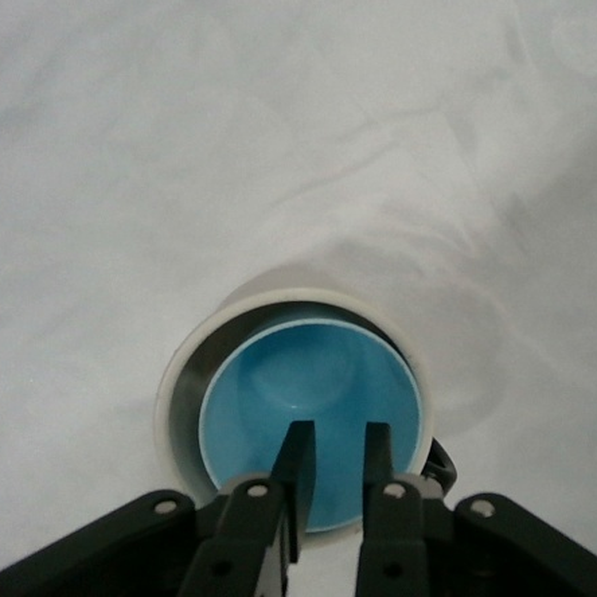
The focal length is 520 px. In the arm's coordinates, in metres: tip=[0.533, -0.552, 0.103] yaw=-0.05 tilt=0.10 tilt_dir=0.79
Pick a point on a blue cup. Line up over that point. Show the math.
Blue cup: pixel (315, 367)
Spot straight below the gripper: (338, 422)
Error right in the image ≈ -0.010 m
Error up in the image ≈ 0.022 m
Image right, in the arm's axes = (cos(yaw), sin(yaw)) = (cos(-0.05), sin(-0.05)) = (0.999, -0.050)
Image up, in the arm's axes = (-sin(yaw), cos(yaw)) = (0.050, 0.999)
Move = error right × image right + error up × image up = -0.010 × (0.999, -0.050) + 0.022 × (0.050, 0.999) = (-0.009, 0.022) m
Target = tip + move = (0.533, -0.552) + (-0.009, 0.022) = (0.524, -0.530) m
Distance to move = √((-0.009)² + 0.022²) = 0.024 m
Lined up before moving (within 0.02 m)? 0.024 ≥ 0.02, so no
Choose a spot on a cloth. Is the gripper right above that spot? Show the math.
Cloth: pixel (533, 149)
Spot straight below the gripper: (338, 422)
Error right in the image ≈ 0.099 m
Error up in the image ≈ 0.124 m
Image right, in the arm's axes = (cos(yaw), sin(yaw)) = (cos(-0.05), sin(-0.05)) = (0.999, -0.050)
Image up, in the arm's axes = (-sin(yaw), cos(yaw)) = (0.050, 0.999)
Move = error right × image right + error up × image up = 0.099 × (0.999, -0.050) + 0.124 × (0.050, 0.999) = (0.105, 0.119) m
Target = tip + move = (0.533, -0.552) + (0.105, 0.119) = (0.638, -0.433) m
Distance to move = √(0.105² + 0.119²) = 0.159 m
Lined up (within 0.02 m)? 0.159 ≥ 0.02, so no
